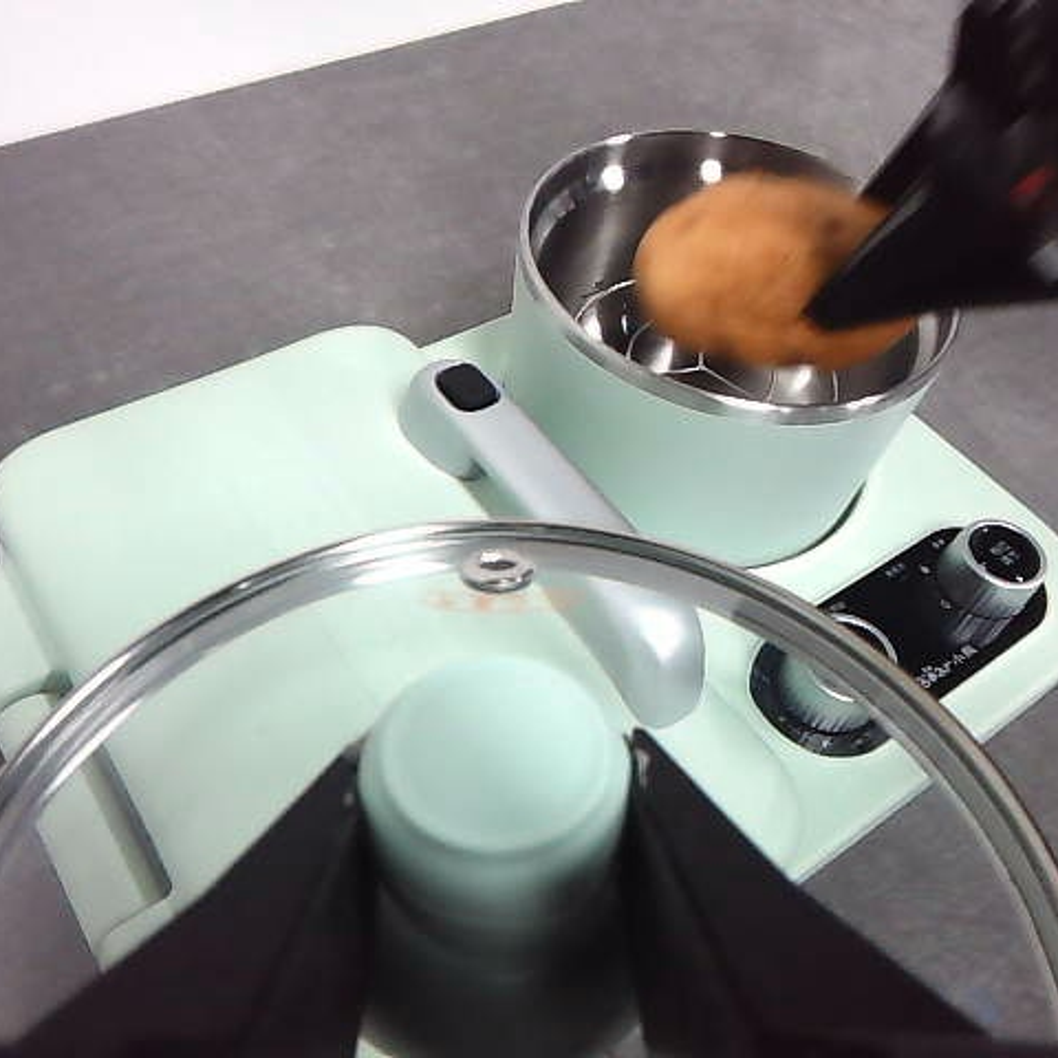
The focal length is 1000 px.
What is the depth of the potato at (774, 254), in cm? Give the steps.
Actual span: about 6.9 cm
Endpoints: (771, 367), (777, 175)
Span in the image = sqrt((777 - 771)^2 + (367 - 175)^2) = 192 px
Distance = focal length * actual span / span in the image = 1000 * 6.9 / 192 = 35.9 cm
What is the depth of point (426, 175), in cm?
61.3
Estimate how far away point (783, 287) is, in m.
0.334
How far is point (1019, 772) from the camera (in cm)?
40.0
